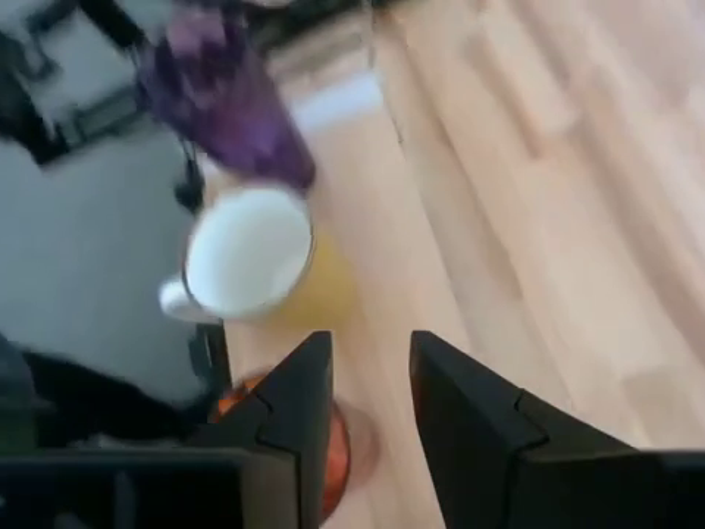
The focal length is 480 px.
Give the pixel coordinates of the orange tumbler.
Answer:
(335, 450)

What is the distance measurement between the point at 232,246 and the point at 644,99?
487 mm

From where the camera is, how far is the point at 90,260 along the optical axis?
1660 mm

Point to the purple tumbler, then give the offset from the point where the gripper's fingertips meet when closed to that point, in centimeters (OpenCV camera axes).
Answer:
[219, 96], offset (-9.8, -13.5, 21.4)

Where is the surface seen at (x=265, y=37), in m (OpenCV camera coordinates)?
(-0.133, -0.345, 0.716)

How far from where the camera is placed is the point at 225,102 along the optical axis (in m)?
0.328

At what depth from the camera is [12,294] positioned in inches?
68.15

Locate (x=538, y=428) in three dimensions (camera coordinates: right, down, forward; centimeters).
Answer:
(2.5, 2.2, 6.4)

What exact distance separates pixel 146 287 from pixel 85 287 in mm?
265

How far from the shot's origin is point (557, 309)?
48.3 cm

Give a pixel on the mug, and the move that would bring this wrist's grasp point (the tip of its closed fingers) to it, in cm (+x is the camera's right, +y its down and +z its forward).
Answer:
[251, 257], offset (-6.8, -2.3, 18.1)

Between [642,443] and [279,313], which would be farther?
[642,443]

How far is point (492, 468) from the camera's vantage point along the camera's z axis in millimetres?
66

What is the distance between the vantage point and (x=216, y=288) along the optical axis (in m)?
0.289

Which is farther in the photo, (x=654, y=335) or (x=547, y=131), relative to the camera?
(x=547, y=131)

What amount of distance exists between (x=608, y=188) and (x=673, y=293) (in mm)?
123

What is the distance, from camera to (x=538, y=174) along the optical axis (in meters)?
0.535

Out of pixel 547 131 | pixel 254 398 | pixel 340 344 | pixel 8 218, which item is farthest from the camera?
pixel 8 218

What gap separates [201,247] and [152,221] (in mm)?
1459

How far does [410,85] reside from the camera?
0.623 metres
